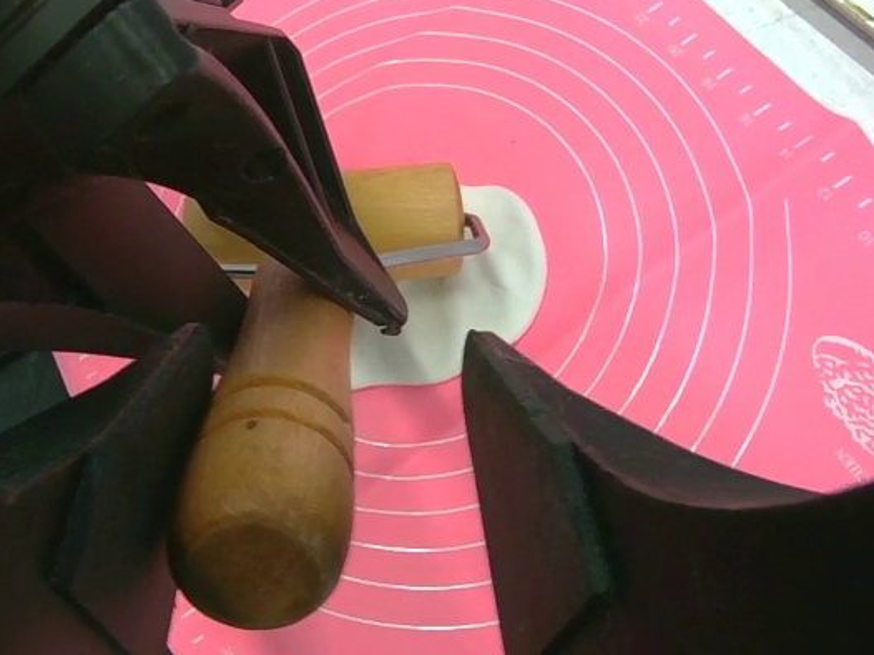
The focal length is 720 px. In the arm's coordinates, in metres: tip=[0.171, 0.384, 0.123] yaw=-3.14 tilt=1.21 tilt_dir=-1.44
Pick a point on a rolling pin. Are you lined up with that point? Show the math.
Rolling pin: pixel (261, 526)
Going straight down, the gripper lands at: (446, 407)
Gap right in the picture ≈ 0.004 m
Gap up in the picture ≈ -0.034 m
Picture right, in the arm's axes = (cos(yaw), sin(yaw)) = (cos(-3.14), sin(-3.14)) = (-1.000, -0.002)
Picture up, in the arm's axes = (-sin(yaw), cos(yaw)) = (0.002, -1.000)
Move = gap right × picture right + gap up × picture up = 0.004 × (-1.000, -0.002) + (-0.034) × (0.002, -1.000) = (-0.004, 0.034) m
New position = tip + move = (0.171, 0.384) + (-0.004, 0.034) = (0.167, 0.418) m
Distance to move = √((-0.004)² + 0.034²) = 0.034 m
Lined up (within 0.02 m)? 0.034 ≥ 0.02, so no
